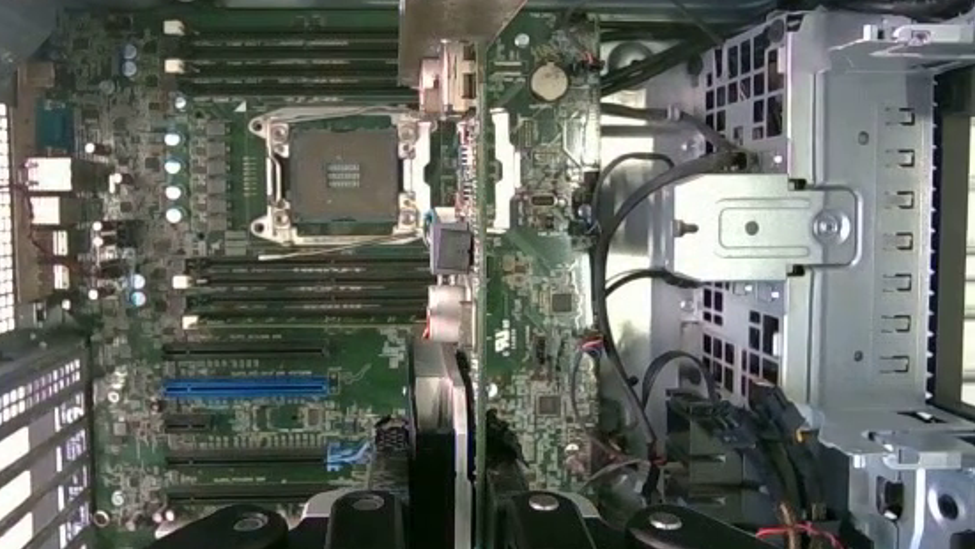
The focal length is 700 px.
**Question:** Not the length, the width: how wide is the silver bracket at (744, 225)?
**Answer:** 5 centimetres

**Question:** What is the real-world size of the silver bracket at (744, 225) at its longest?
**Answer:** 9 centimetres

